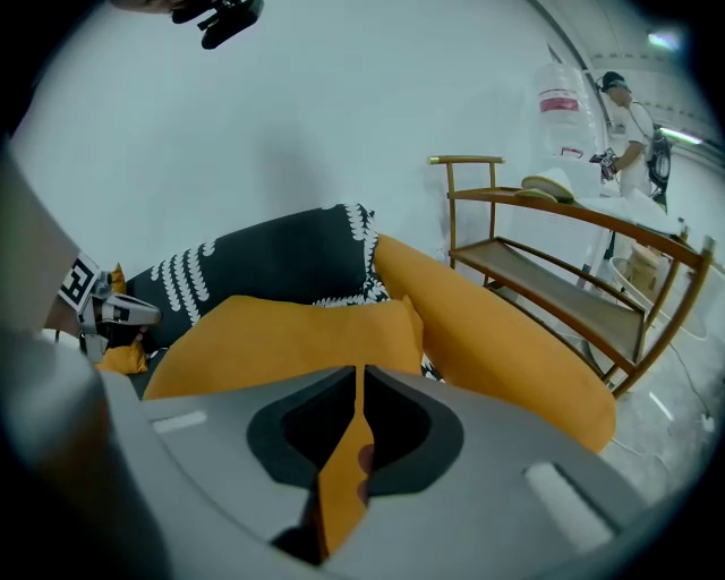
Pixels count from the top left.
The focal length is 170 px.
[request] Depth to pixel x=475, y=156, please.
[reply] About 46 centimetres.
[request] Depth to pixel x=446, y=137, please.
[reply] About 48 centimetres.
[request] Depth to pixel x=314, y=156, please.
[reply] About 42 centimetres.
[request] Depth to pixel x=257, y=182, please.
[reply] About 41 centimetres.
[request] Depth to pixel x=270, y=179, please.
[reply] About 42 centimetres.
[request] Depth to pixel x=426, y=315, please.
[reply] About 26 centimetres.
